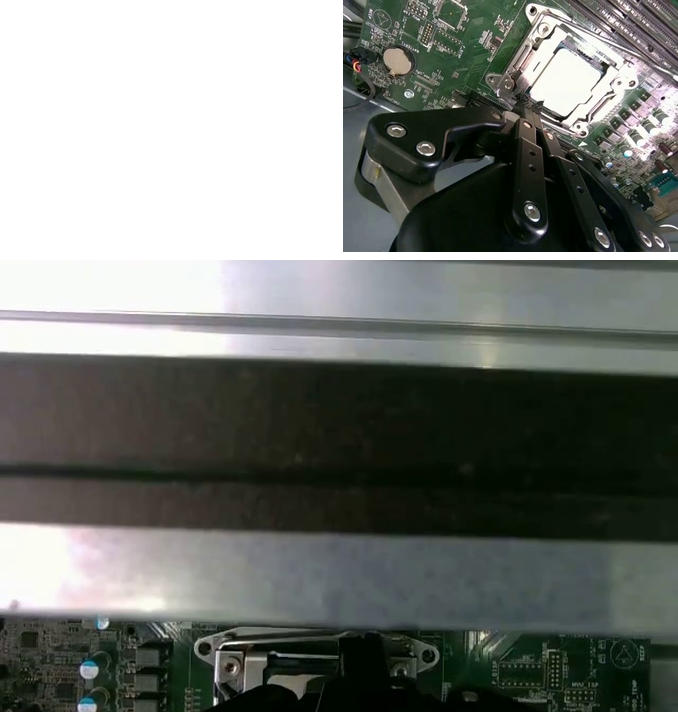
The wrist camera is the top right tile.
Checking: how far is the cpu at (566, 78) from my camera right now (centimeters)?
15.1 centimetres.

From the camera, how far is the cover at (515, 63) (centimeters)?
14.9 centimetres.

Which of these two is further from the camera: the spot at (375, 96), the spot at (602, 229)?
The spot at (375, 96).

